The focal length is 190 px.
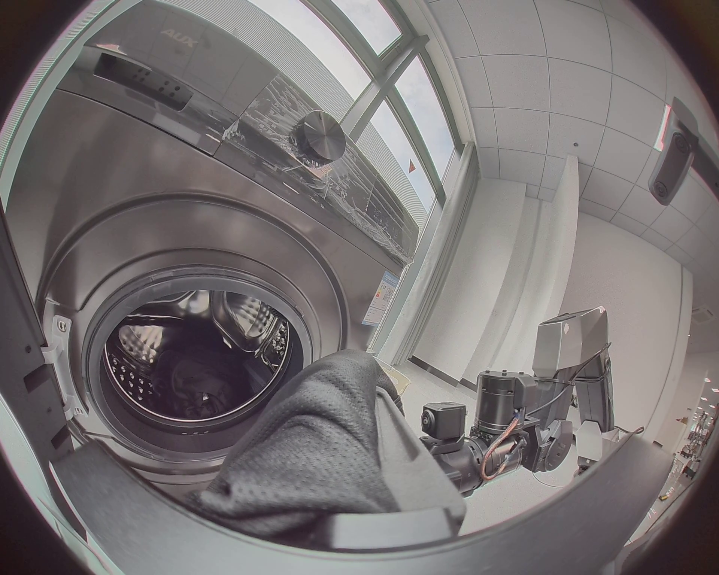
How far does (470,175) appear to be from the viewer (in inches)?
79.08

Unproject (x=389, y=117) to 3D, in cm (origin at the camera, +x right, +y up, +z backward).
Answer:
(22.3, 125.9, -114.9)

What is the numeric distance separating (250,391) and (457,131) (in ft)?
9.544

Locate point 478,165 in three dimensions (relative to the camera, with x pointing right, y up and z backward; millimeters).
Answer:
(1649, 1688, -2151)

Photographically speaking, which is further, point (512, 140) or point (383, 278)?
point (512, 140)

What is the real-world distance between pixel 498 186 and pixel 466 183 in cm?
71.7

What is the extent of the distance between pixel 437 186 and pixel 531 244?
1477 mm

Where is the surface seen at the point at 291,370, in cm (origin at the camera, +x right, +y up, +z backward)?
(-12.0, -14.8, -31.9)

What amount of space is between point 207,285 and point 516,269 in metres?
2.871

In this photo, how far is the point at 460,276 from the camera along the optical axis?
7.602ft

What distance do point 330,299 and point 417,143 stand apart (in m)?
1.837

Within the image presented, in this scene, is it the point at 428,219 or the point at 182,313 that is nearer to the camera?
the point at 182,313

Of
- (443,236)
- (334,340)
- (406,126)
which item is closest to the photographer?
(334,340)

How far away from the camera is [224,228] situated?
0.159 meters

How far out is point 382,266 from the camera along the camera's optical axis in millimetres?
346

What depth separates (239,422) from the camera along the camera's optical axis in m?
0.284

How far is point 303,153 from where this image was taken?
6.69 inches

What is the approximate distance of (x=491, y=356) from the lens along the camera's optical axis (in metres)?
2.084

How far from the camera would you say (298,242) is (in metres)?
0.218

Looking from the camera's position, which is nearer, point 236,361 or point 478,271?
point 236,361

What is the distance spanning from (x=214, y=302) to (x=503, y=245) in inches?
110.73

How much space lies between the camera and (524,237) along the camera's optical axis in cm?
202.7

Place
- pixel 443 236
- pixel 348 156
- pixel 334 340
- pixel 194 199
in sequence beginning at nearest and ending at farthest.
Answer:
1. pixel 194 199
2. pixel 348 156
3. pixel 334 340
4. pixel 443 236
